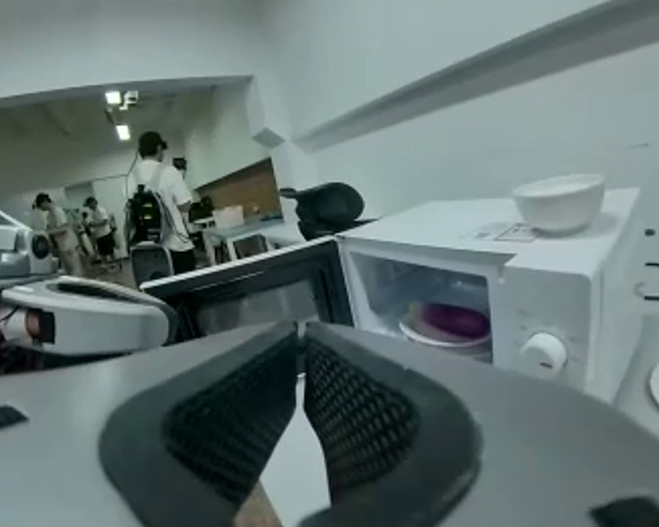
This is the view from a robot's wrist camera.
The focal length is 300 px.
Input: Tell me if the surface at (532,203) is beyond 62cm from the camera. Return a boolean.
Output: false
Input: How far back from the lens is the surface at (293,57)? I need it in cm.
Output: Somewhere near 212.7cm.
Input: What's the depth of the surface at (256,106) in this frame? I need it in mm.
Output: The surface at (256,106) sits about 2574mm away.
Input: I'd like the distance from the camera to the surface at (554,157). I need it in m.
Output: Looks like 1.077m.
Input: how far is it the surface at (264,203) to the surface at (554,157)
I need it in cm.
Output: They're about 306.9cm apart.
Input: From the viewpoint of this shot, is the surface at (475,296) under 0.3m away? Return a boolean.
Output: false
